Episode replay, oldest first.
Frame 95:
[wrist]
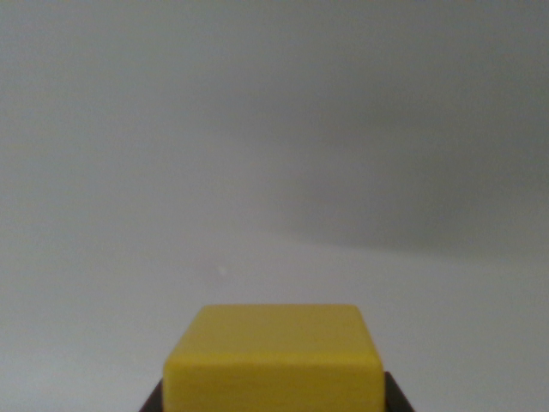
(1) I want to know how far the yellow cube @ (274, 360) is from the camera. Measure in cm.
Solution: 9.9
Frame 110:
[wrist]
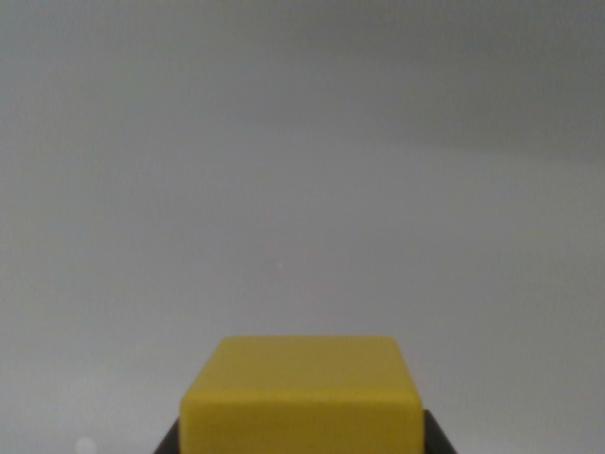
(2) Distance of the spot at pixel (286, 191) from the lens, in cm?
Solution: 37.0
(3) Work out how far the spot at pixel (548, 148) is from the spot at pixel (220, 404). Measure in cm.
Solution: 31.0
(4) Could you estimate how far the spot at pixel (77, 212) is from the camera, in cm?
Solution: 38.5
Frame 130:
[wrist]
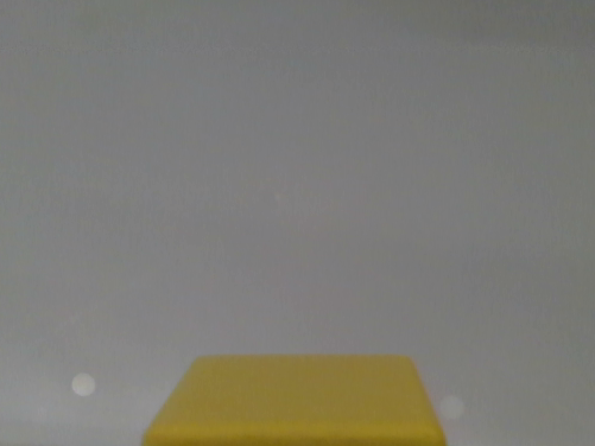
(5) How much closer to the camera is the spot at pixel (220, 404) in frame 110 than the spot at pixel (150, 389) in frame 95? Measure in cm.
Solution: 16.3
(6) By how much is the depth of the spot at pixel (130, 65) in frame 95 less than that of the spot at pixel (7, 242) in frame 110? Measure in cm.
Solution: 14.1
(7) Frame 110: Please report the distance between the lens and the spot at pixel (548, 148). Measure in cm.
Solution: 35.2
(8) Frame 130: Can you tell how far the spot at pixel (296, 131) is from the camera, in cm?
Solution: 47.1
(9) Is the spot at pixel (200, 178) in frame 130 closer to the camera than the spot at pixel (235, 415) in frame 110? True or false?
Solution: false
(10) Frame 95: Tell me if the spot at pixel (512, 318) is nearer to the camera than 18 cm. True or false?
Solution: false
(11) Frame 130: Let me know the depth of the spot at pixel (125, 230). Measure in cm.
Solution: 48.7
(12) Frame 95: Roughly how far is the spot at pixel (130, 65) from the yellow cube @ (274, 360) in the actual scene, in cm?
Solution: 19.3
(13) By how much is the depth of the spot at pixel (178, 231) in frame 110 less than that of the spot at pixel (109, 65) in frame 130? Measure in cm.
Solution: 10.0
